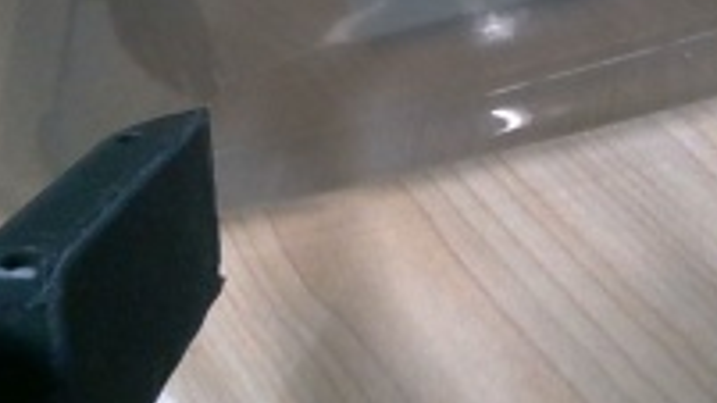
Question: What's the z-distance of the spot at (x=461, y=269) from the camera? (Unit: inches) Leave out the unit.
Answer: 4.9

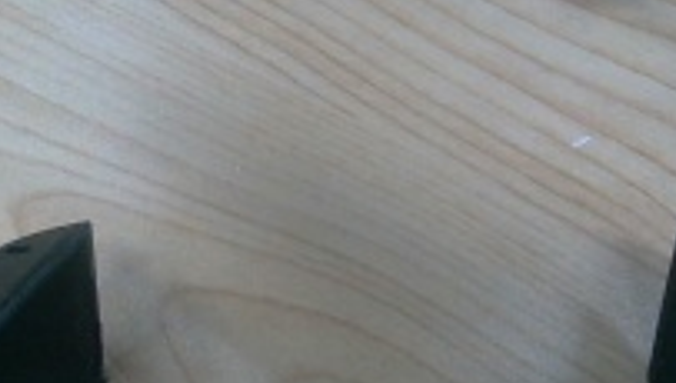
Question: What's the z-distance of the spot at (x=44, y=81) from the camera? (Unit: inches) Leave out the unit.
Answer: 5.0

